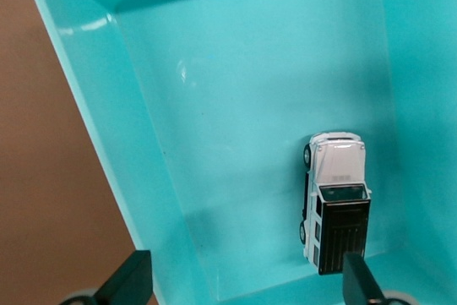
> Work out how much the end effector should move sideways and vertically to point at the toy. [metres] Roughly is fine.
0.07 meters right and 0.00 meters up
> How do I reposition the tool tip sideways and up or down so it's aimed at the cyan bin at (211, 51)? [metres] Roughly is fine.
0.04 meters left and 0.12 meters up
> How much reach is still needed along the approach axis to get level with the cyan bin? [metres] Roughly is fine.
roughly 0.12 meters
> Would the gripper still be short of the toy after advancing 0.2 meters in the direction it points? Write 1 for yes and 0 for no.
0
